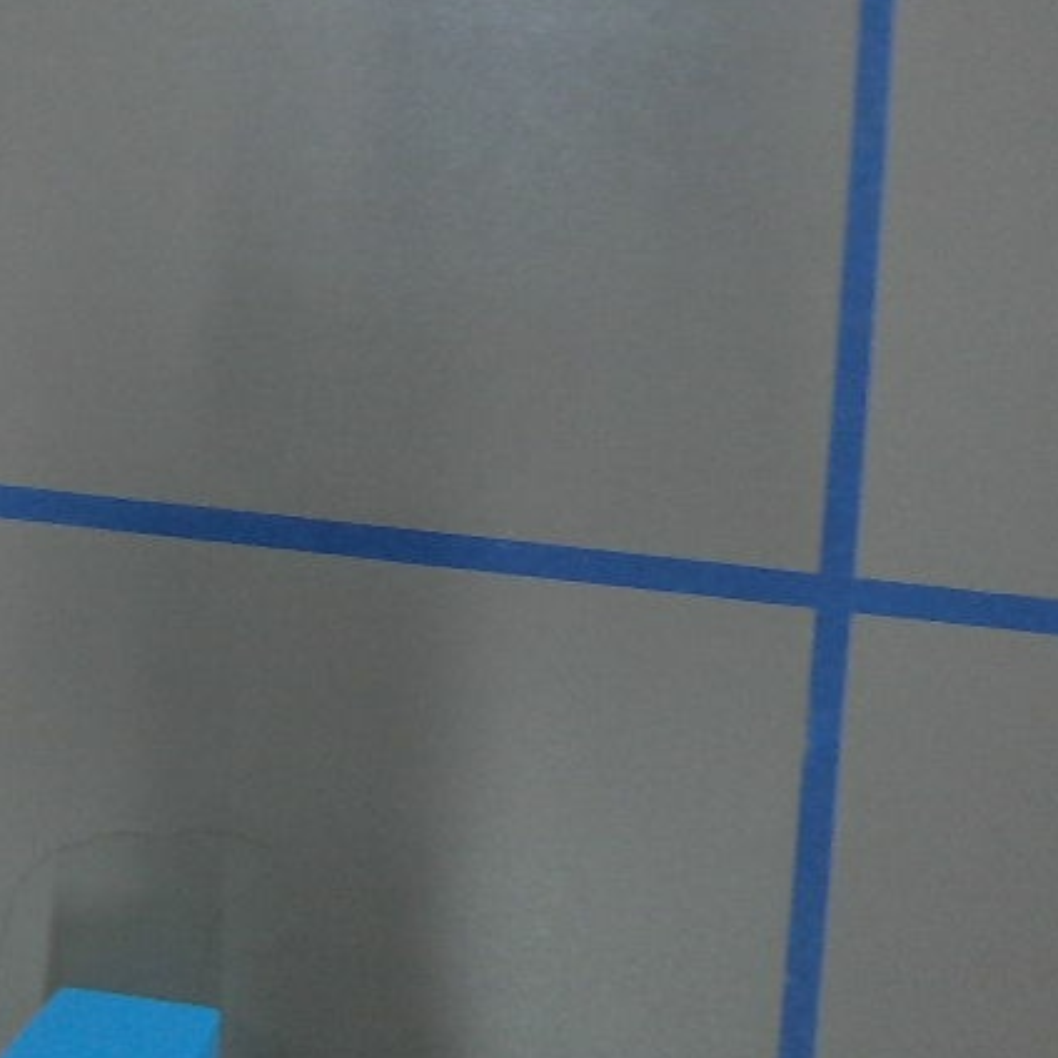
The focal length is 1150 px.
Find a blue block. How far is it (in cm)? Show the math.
Location: (88, 1029)
Edge pixels: (26, 1028), (218, 1028)
Size in the image = 218 - 26 = 192 px
Physical size ≈ 5.3 cm
Distance = focal length * physical size / size in the image = 1150 * 5.3 / 192 = 31.7 cm
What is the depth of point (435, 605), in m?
0.317
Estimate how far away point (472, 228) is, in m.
0.320
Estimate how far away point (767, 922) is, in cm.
31.0
